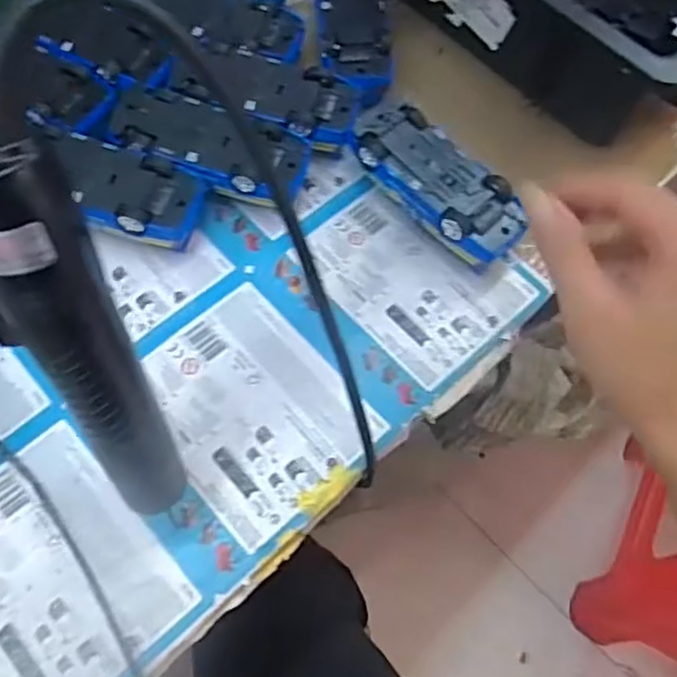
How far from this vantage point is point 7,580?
1.188 ft

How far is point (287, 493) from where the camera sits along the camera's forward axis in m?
0.390

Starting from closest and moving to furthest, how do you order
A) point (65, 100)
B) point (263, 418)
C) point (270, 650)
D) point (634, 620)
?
point (263, 418) < point (65, 100) < point (270, 650) < point (634, 620)

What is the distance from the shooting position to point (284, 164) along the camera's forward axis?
17.39 inches

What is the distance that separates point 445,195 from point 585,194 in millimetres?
126

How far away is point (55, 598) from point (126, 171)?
0.253 metres

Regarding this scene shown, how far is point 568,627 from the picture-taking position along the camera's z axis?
106.8cm

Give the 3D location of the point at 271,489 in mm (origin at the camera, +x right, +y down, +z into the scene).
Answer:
(-38, 86, 391)

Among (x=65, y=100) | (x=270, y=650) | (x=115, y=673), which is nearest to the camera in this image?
(x=115, y=673)

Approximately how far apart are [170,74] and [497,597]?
3.037ft

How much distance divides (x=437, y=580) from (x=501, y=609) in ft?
0.350

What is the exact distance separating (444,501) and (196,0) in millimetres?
836

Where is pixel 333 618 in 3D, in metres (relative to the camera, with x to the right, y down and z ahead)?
(-0.005, 0.267, 0.660)

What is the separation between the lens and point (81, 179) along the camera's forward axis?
42.1 centimetres

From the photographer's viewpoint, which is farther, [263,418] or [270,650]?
[270,650]

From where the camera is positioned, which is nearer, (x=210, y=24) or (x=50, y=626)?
(x=50, y=626)

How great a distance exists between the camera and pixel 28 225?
0.209m

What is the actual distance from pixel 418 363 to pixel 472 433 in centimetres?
23.0

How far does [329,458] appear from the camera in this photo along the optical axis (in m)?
0.400

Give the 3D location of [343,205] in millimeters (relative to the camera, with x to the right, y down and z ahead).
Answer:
(3, -92, 474)

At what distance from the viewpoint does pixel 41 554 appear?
14.52 inches

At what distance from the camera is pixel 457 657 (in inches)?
41.96

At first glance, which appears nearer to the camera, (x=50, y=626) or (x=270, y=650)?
(x=50, y=626)
